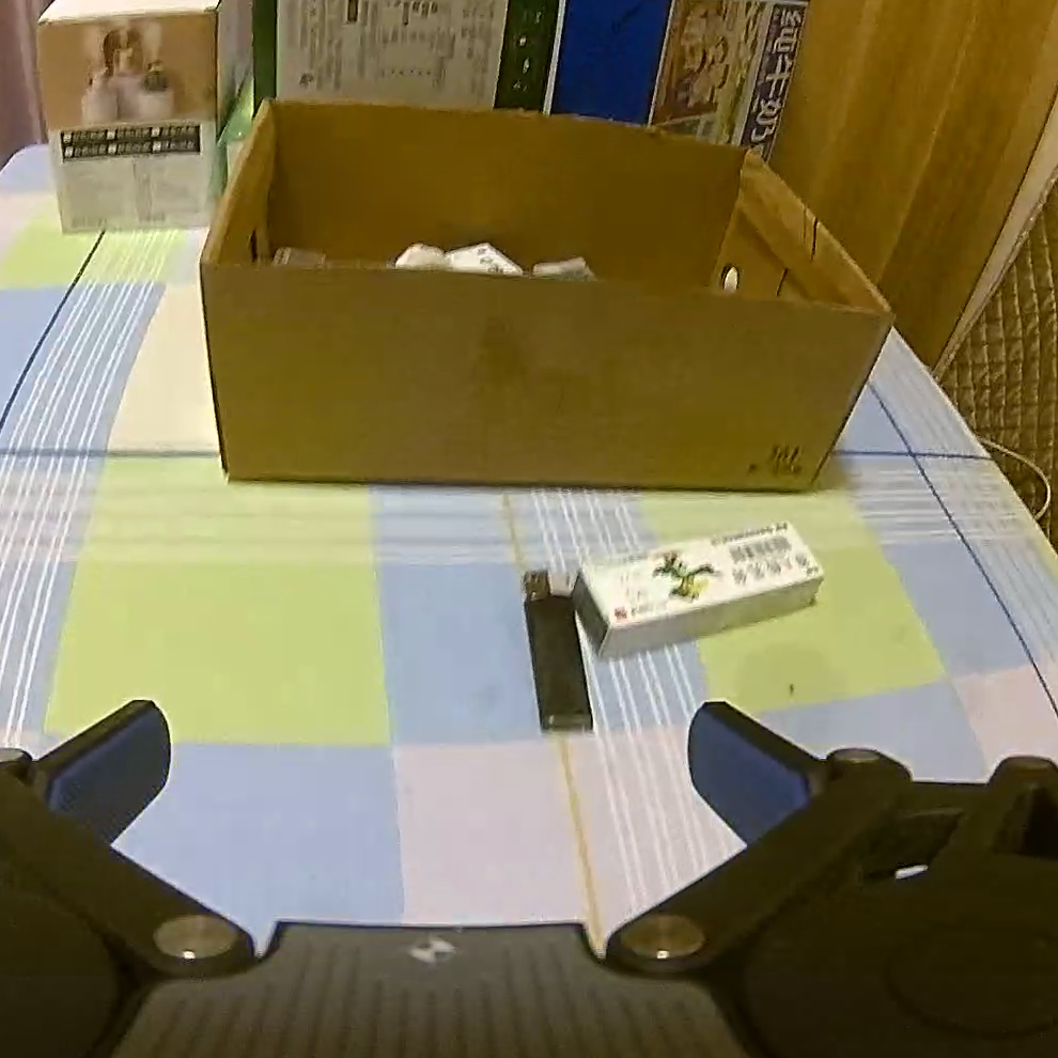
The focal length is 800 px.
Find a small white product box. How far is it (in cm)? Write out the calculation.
Location: (680, 591)
Endpoints: (687, 541), (710, 632)
Span in the image = √((710 − 687)² + (632 − 541)²) = 94 px
Actual span ≈ 4.5 cm
Distance = focal length × actual span / span in the image = 800 × 4.5 / 94 = 38.3 cm
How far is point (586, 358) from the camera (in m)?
0.360
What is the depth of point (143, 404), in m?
0.446
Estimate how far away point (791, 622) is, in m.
0.379
